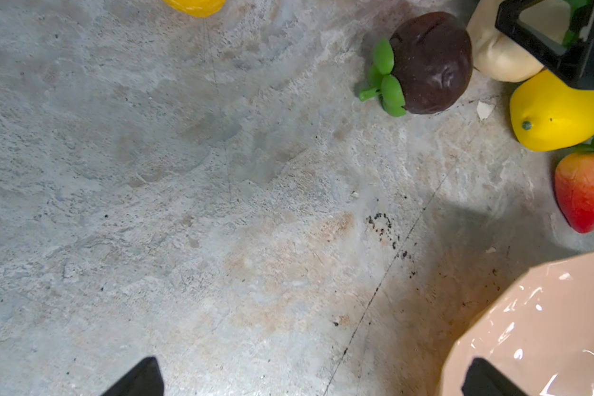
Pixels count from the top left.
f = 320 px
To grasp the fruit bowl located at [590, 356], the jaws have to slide right.
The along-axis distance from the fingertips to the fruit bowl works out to 114 millimeters.
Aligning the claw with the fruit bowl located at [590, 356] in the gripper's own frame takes 232 millimeters right and 145 millimeters down.
